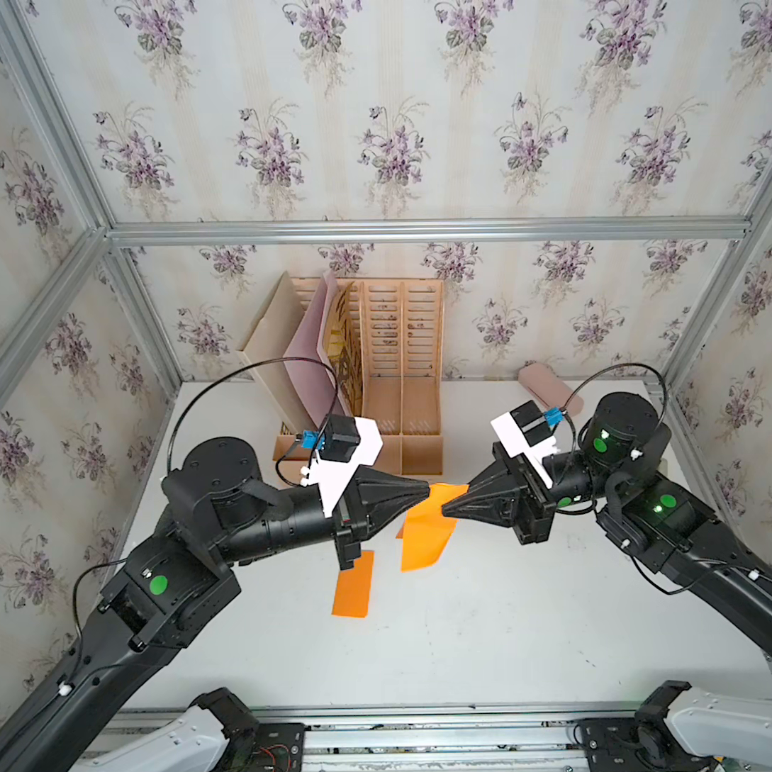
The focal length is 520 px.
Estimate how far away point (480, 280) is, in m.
1.079
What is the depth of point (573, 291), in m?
1.111
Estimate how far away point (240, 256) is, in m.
1.040
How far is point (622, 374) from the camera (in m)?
1.280
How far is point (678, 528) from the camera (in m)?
0.498
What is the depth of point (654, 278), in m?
1.087
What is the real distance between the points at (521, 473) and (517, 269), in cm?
65.8
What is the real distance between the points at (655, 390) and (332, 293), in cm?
82.8
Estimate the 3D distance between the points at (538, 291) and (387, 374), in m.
0.397
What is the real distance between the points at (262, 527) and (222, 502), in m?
0.067
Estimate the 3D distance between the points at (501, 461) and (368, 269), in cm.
66.4
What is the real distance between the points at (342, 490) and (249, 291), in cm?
78.9
